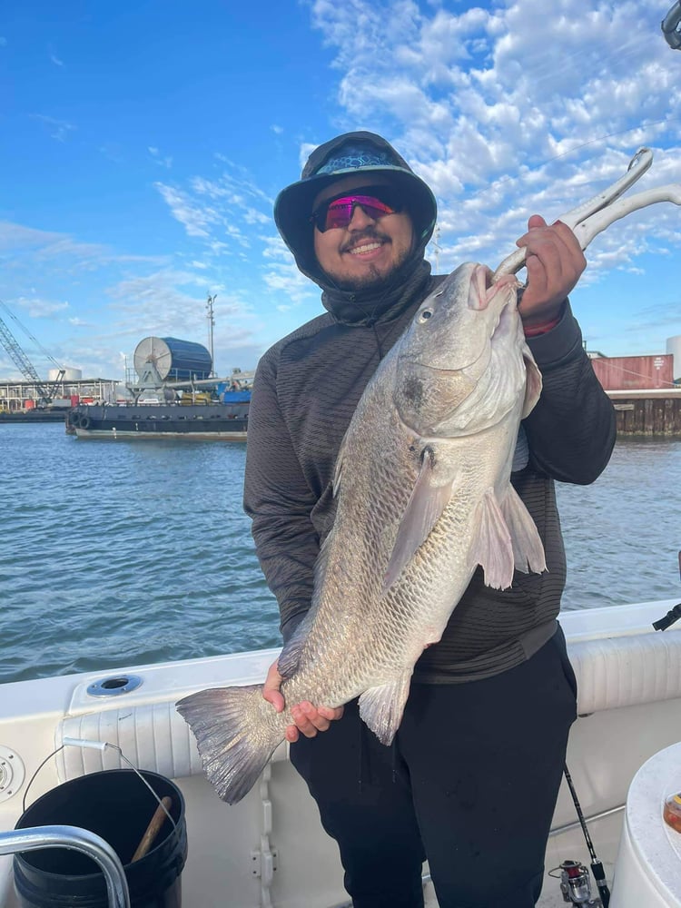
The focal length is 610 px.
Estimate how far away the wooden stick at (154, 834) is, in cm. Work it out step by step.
Edges: (169, 797), (136, 862)
Real size ~ 26.4 cm
Apparent size = sqrt((169 - 136)**2 + (862 - 797)**2) = 73 px
Depth = focal length * real size / apparent size = 610 * 26.4 / 73 = 220.6 cm
